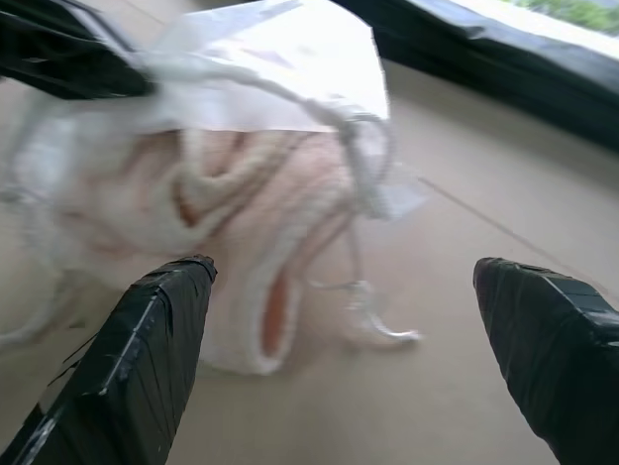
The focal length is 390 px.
Give the pixel coordinates of the towel. Don't guess: give 'None' if it isn't shown. Answer: 250,207
